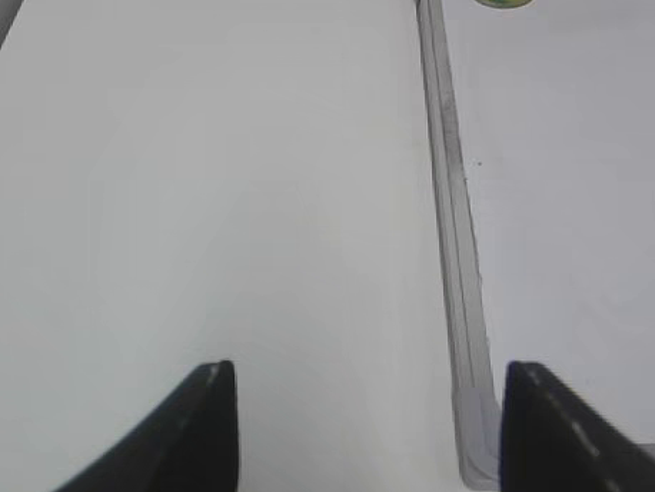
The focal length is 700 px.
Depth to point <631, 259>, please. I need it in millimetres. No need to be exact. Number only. 419
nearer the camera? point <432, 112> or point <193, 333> point <193, 333>
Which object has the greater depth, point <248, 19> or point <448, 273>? point <248, 19>
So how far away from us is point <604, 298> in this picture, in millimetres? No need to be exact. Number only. 405
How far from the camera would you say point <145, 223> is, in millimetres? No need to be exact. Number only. 463
